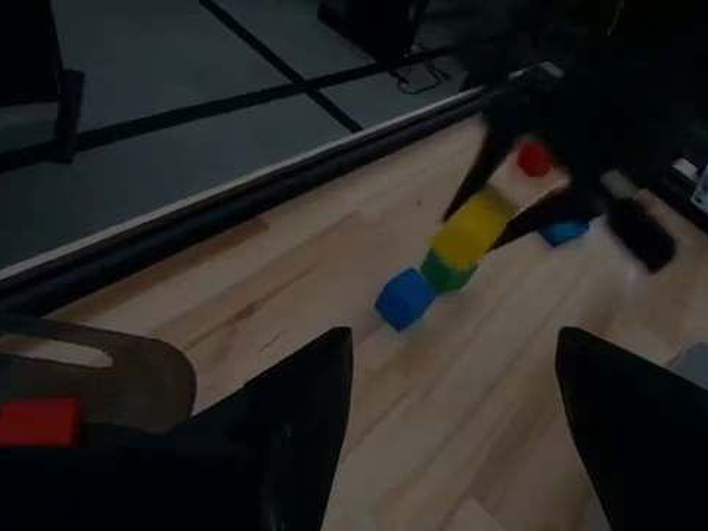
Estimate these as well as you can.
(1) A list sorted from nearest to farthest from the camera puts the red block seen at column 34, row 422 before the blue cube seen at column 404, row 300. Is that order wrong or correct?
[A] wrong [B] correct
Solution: [B]
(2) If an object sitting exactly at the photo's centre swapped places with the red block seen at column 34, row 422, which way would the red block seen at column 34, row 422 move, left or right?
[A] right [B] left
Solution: [A]
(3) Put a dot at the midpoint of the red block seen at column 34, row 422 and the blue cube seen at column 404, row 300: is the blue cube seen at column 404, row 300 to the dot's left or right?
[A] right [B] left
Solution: [A]
